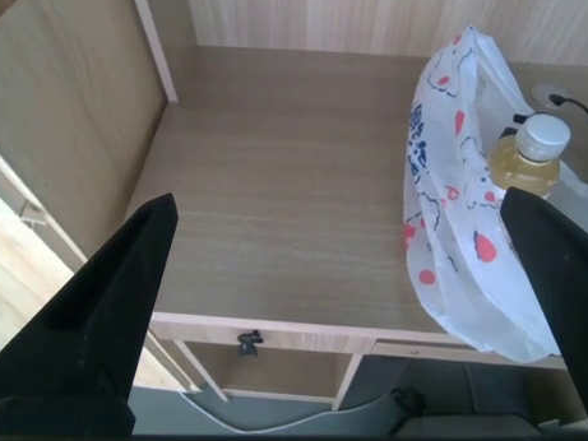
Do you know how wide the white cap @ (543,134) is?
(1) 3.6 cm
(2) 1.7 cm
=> 1
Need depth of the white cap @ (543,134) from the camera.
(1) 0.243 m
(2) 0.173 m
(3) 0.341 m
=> 3
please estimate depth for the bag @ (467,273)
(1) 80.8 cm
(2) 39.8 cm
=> 2
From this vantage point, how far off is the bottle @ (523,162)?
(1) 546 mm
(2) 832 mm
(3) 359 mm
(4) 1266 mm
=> 3
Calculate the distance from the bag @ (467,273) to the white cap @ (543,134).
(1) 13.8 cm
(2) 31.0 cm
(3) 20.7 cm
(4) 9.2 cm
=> 1
